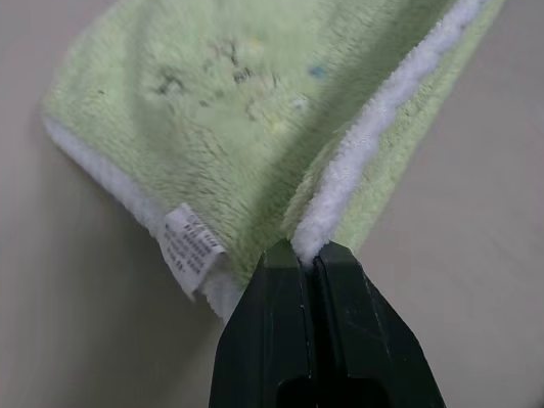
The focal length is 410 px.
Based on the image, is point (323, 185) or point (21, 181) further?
point (21, 181)

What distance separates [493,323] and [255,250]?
3.84 inches

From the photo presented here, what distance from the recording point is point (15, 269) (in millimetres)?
167

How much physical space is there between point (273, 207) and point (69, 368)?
4.13 inches

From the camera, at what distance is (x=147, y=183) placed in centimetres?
14.4

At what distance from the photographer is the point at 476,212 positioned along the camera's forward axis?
16.1 centimetres

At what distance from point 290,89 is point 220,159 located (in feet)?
0.138

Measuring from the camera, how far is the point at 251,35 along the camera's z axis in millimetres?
169

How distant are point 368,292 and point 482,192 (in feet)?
0.380

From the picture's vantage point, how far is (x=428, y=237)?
0.157 meters

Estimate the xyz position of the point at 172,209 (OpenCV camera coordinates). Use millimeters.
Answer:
(-33, 2, 132)

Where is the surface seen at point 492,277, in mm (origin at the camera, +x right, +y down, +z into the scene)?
(83, 28, 153)

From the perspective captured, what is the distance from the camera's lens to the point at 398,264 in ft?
0.502

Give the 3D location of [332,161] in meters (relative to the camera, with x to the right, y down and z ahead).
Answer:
(0.014, -0.010, 0.095)

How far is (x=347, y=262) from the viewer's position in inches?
3.09

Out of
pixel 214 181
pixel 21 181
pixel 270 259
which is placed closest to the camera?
pixel 270 259

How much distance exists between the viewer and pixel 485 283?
0.152 metres

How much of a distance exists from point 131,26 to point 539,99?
18.4 centimetres

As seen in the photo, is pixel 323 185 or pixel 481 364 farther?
pixel 481 364

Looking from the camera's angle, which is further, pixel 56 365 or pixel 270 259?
pixel 56 365

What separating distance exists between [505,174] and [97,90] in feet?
0.574

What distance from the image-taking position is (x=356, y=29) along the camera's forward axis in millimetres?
167

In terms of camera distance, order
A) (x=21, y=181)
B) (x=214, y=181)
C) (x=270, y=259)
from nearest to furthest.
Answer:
(x=270, y=259)
(x=214, y=181)
(x=21, y=181)
